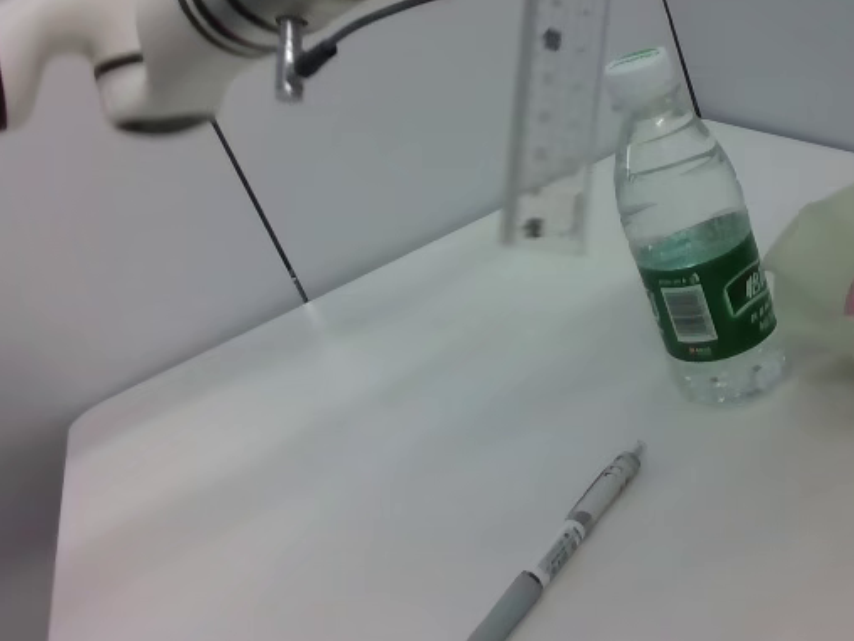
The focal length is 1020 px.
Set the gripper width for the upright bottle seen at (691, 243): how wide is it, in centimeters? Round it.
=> about 6 cm
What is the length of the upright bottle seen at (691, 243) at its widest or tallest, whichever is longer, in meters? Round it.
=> about 0.18 m
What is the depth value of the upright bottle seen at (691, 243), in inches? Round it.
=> about 19 in
